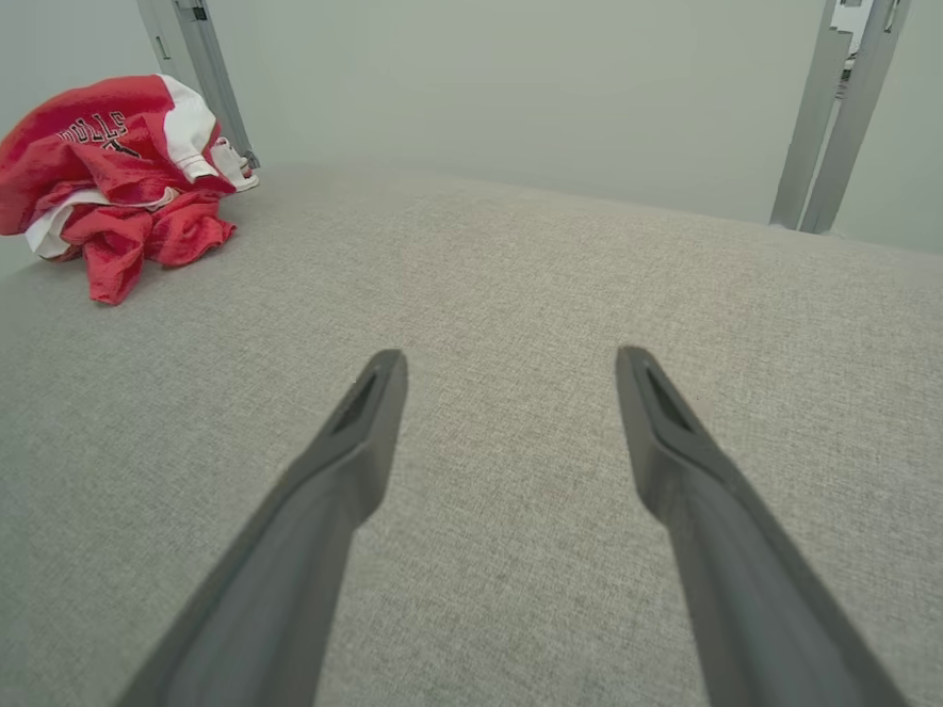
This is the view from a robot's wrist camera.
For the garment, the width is 16.6 centimeters.
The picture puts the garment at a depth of 37.7 centimeters.
